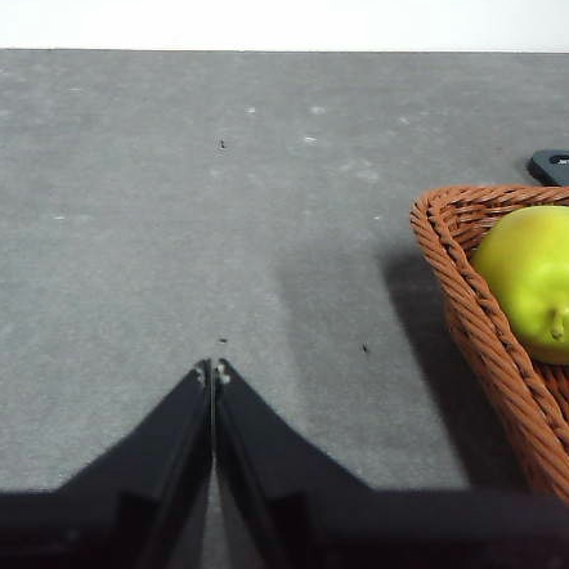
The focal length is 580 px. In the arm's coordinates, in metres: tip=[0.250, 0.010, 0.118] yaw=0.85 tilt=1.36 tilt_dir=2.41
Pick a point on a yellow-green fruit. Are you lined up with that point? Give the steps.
Yellow-green fruit: at (554, 278)
Spot straight below the gripper: below the picture
Error right in the picture ≈ 0.138 m
Error up in the picture ≈ 0.097 m
Picture right, in the arm's axes = (cos(yaw), sin(yaw)) = (cos(0.85), sin(0.85)) = (0.660, 0.751)
Picture up, in the arm's axes = (-sin(yaw), cos(yaw)) = (-0.751, 0.660)
Move = error right × picture right + error up × picture up = 0.138 × (0.660, 0.751) + 0.097 × (-0.751, 0.660) = (0.018, 0.168) m
Goal = tip + move = (0.250, 0.010) + (0.018, 0.168) = (0.268, 0.178) m
Length of the move = √(0.018² + 0.168²) = 0.169 m
Lined up (within 0.02 m)? 0.169 ≥ 0.02, so no
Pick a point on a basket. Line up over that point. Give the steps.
Basket: at (473, 325)
Spot straight below the gripper: below the picture
Error right in the picture ≈ 0.102 m
Error up in the picture ≈ 0.081 m
Picture right, in the arm's axes = (cos(yaw), sin(yaw)) = (cos(0.85), sin(0.85)) = (0.660, 0.751)
Picture up, in the arm's axes = (-sin(yaw), cos(yaw)) = (-0.751, 0.660)
Move = error right × picture right + error up × picture up = 0.102 × (0.660, 0.751) + 0.081 × (-0.751, 0.660) = (0.006, 0.130) m
Goal = tip + move = (0.250, 0.010) + (0.006, 0.130) = (0.256, 0.140) m
Length of the move = √(0.006² + 0.130²) = 0.130 m
Lined up before moving (within 0.02 m)? 0.130 ≥ 0.02, so no
